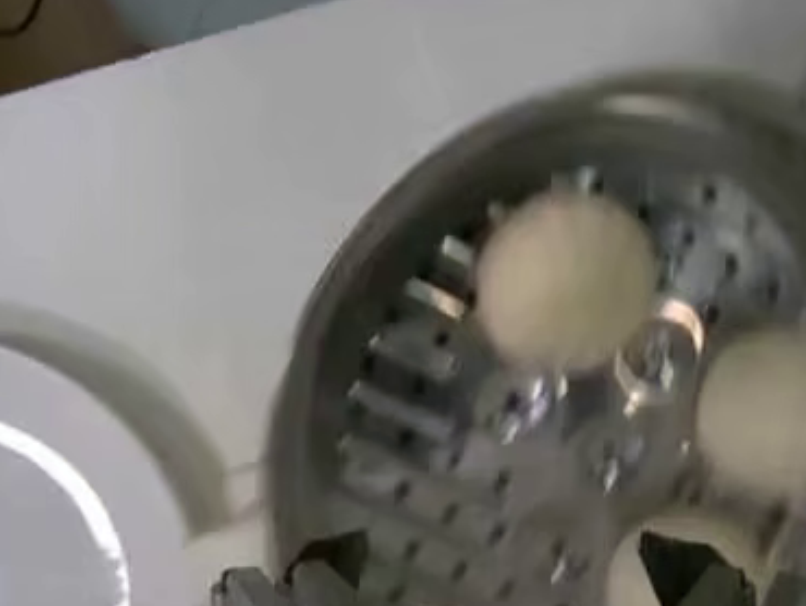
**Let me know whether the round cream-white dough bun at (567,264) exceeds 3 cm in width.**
Yes

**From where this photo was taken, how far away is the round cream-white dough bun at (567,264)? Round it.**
27 cm

